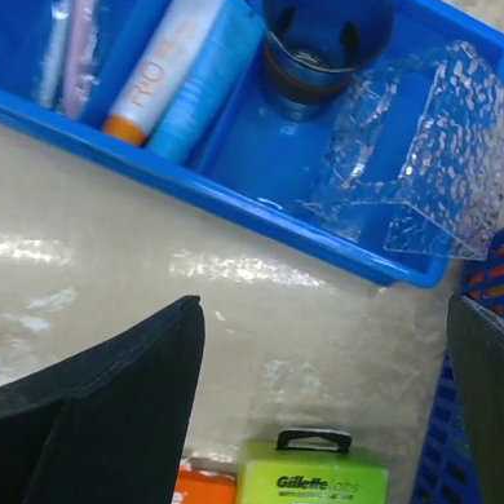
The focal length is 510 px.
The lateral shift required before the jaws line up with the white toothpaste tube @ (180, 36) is 4.3 inches to the left.
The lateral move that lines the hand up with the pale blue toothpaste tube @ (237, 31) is 2.8 inches to the left.
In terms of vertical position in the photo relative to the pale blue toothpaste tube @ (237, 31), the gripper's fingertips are further down.
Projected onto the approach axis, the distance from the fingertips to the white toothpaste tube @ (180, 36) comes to 11.0 inches.
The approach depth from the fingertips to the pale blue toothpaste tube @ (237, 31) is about 11.5 inches.
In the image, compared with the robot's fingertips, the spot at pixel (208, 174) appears higher.
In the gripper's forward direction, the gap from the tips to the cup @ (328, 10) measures 10.8 inches.
